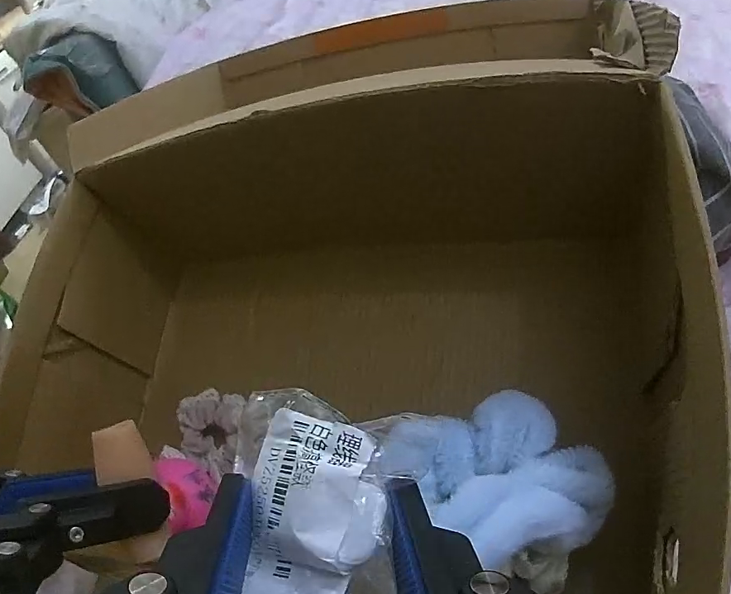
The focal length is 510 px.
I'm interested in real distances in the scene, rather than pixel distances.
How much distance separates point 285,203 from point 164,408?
136 millimetres

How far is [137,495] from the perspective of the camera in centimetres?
14.3

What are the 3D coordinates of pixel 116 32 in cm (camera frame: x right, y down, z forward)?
(-26.9, -31.0, 47.0)

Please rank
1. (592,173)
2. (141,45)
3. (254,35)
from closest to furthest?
(592,173), (141,45), (254,35)

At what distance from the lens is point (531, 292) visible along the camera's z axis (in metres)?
0.234

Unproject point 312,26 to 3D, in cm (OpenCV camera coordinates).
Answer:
(-6.1, -35.5, 59.3)

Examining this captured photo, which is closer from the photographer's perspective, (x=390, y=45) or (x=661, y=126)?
(x=661, y=126)

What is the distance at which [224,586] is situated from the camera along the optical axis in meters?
0.075

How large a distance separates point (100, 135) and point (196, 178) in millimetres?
84

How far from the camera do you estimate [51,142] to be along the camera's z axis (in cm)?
81.8

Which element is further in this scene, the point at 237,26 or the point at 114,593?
the point at 237,26

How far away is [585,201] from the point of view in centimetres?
20.9

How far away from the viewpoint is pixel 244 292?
0.957ft

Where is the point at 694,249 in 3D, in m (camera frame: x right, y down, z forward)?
(0.096, -0.017, 0.126)

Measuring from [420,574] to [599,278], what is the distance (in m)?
0.186

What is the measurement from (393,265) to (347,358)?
0.055m

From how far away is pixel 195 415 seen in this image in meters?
0.244

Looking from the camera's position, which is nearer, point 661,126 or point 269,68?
point 661,126

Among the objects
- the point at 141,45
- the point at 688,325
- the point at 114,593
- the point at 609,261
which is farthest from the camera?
the point at 141,45

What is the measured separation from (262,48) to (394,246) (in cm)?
20.9

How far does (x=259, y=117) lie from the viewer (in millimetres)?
197

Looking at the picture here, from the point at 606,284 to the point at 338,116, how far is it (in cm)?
14.2

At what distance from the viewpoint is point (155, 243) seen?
294 millimetres
